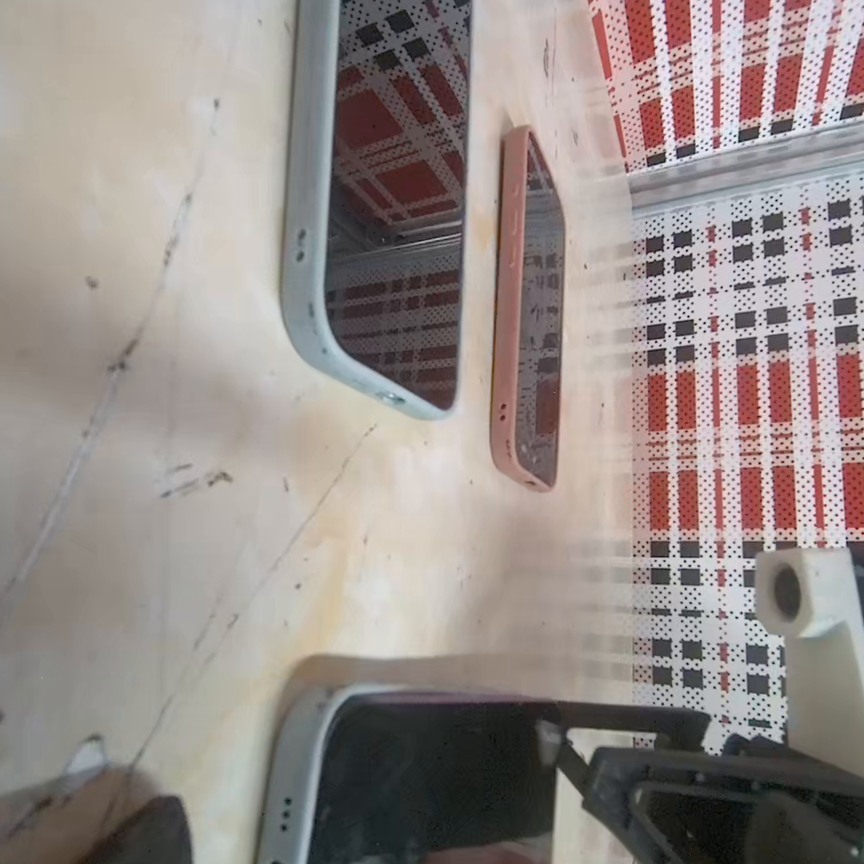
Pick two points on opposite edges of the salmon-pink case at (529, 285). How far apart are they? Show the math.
Real span ≈ 15.0 cm
Endpoints: (523, 484), (534, 136)
Apparent span = √((534 − 523)² + (484 − 136)²) = 348 px
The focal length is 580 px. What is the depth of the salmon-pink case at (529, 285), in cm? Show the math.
Distance = focal length × real span / apparent span = 580 × 15.0 / 348 = 25.0 cm
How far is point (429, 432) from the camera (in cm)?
19.0
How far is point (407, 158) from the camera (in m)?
0.16
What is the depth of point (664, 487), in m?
0.71
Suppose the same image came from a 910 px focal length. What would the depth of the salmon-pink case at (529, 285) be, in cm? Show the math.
Distance = focal length × real span / apparent span = 910 × 15.0 / 348 = 39.2 cm
